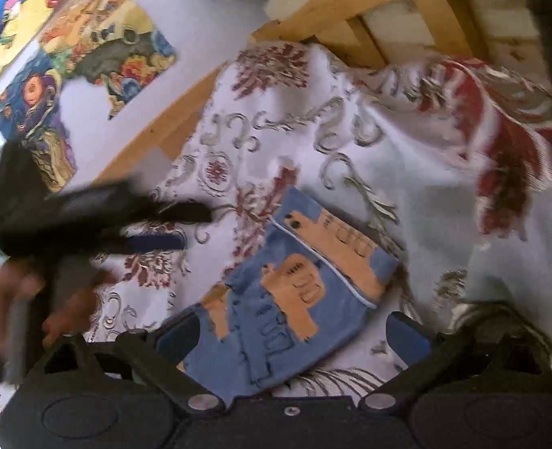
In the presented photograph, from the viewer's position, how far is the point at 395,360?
14.9cm

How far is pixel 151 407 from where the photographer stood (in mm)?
49

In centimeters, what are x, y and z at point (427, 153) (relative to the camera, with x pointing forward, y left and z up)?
(12.7, -7.1, 3.5)

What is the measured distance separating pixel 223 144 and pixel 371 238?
33.0cm

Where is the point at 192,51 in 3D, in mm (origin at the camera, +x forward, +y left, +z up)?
(651, 216, 441)

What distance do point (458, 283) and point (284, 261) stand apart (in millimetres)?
162

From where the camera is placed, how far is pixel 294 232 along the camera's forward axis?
0.24 meters

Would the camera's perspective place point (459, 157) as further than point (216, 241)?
No

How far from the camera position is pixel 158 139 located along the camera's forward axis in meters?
0.67

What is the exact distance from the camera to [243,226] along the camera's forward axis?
1.193 ft

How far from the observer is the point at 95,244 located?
18.6 centimetres

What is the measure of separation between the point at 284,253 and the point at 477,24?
0.959ft

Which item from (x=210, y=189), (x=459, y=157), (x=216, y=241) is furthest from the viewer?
(x=210, y=189)

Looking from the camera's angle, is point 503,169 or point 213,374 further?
point 213,374

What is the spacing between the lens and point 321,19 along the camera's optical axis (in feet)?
1.28

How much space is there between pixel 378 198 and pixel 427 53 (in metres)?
0.26

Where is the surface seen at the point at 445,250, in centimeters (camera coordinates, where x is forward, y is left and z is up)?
(11.6, -7.4, -1.0)

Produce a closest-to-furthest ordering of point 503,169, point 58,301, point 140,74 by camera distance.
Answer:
point 503,169, point 58,301, point 140,74

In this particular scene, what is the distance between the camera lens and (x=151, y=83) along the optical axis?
0.66 meters

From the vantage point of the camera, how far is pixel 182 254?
0.39 m

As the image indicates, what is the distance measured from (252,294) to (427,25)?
31.9 centimetres

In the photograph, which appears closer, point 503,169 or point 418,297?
point 503,169

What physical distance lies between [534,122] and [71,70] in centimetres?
89.6
